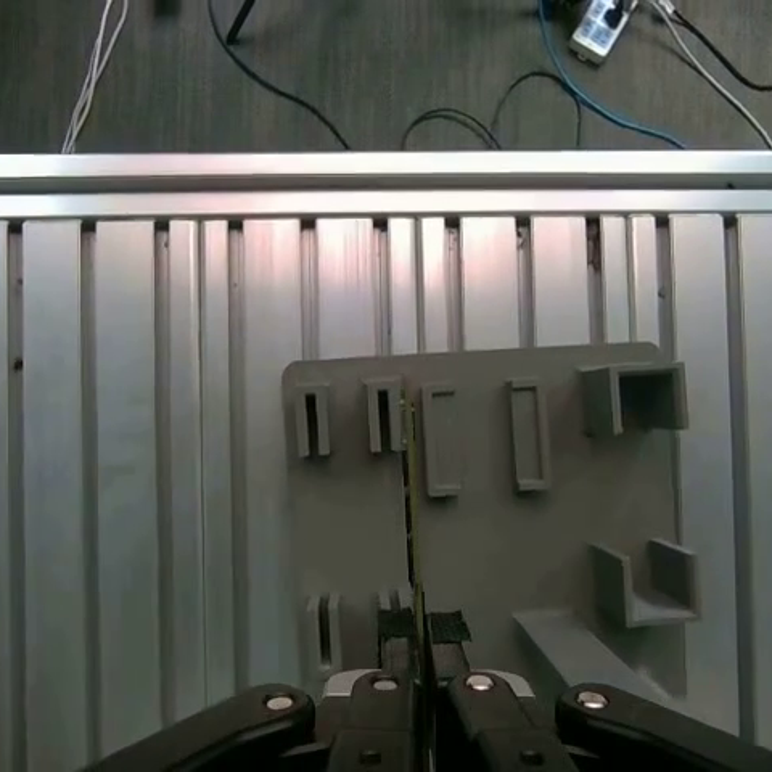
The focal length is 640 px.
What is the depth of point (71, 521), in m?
0.340
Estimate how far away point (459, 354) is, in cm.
34.4
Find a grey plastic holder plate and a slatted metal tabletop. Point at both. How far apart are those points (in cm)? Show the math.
Grey plastic holder plate: at (525, 539), depth ≈ 34.1 cm
Slatted metal tabletop: at (108, 449), depth ≈ 34.2 cm
Gap across the image ≈ 22.9 cm
Depth gap = 34.2 - 34.1 = 0.1 cm
Distance = sqrt(gap across the image^2 + depth gap^2) = sqrt(22.9^2 + 0.1^2) = 22.9 cm
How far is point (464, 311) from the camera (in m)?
0.351
